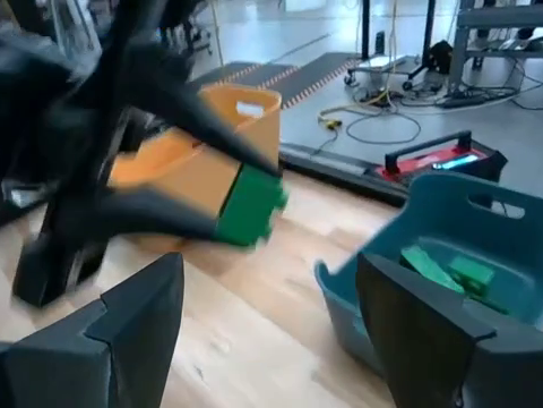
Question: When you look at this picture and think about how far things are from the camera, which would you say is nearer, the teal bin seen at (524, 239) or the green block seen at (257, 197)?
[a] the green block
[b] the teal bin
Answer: a

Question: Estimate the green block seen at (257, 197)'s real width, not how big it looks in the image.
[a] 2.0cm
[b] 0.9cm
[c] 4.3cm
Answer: a

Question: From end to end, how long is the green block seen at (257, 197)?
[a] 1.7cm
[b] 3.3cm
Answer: b

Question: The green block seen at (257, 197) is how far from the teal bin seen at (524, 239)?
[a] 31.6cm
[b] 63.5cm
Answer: a

